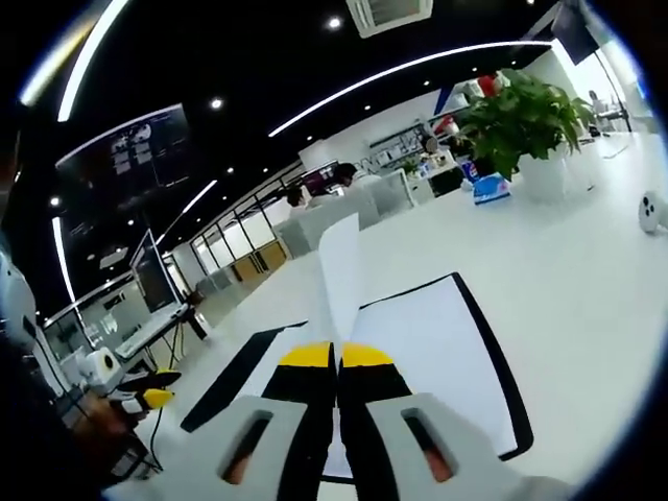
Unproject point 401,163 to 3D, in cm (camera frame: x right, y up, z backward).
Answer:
(147.0, 186.7, -448.7)

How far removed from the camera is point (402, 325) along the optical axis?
0.290 meters

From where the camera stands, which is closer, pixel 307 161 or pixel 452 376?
pixel 452 376

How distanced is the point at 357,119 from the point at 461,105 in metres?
2.564

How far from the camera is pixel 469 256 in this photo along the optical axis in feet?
1.206

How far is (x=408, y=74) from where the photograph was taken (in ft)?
11.025

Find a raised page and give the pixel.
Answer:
(341, 273)

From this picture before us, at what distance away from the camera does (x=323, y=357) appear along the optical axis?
0.087m

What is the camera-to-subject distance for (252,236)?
5.234 metres

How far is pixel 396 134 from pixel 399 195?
3.319 meters

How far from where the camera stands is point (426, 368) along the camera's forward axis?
19.5 centimetres

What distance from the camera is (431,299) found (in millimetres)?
310

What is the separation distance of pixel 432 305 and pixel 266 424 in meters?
0.298

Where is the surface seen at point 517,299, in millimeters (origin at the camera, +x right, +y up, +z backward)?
(230, -65, -202)

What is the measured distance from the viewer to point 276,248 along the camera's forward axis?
522.1cm

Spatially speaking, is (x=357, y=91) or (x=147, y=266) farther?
(x=357, y=91)

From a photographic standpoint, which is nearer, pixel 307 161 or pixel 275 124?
pixel 275 124

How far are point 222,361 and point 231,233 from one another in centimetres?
535.7
